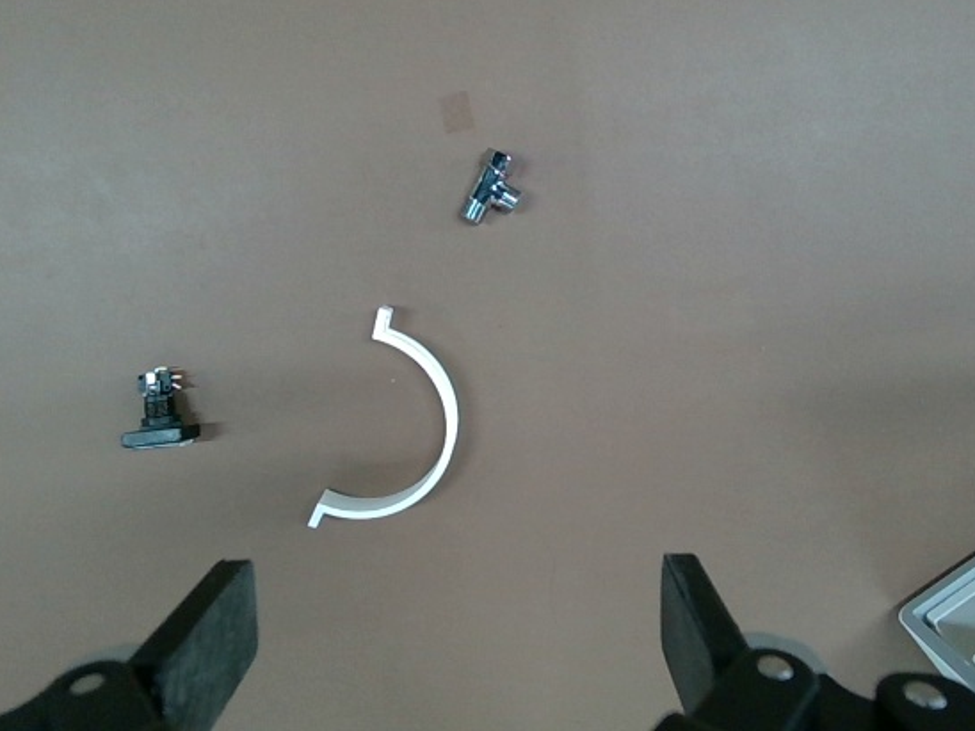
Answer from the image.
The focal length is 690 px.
Input: Current distance from fingertips to the small metal fitting @ column 490, row 192? [centimeters] A rough figure will do.
Output: 41 centimetres
